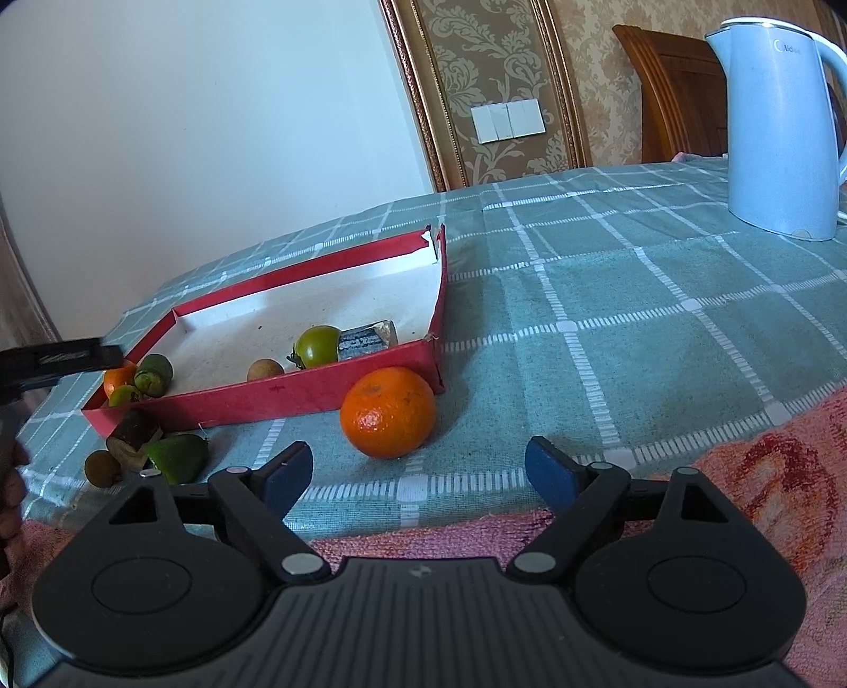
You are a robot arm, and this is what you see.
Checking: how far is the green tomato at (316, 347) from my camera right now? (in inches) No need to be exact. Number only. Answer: 9
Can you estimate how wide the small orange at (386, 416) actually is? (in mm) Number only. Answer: 44
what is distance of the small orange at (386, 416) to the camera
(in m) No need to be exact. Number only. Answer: 0.17
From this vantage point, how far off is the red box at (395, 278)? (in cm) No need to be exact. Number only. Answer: 36
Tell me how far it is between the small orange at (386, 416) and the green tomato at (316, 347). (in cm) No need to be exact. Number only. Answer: 9
